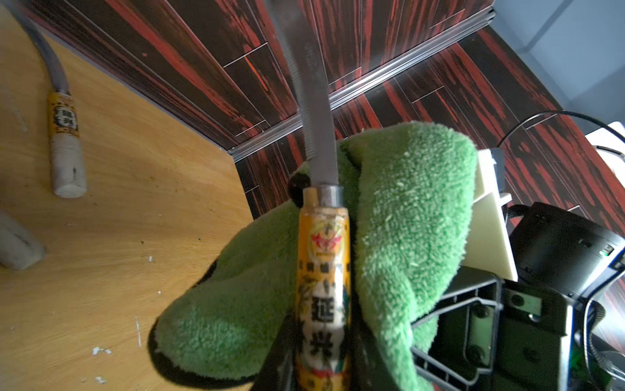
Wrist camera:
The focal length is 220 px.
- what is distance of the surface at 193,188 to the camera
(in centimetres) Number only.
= 46.0
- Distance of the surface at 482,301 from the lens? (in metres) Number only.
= 0.119
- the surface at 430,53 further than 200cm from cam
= no
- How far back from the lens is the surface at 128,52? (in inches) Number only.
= 15.0
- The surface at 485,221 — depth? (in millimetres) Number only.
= 143
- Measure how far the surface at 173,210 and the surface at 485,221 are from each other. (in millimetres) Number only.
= 434
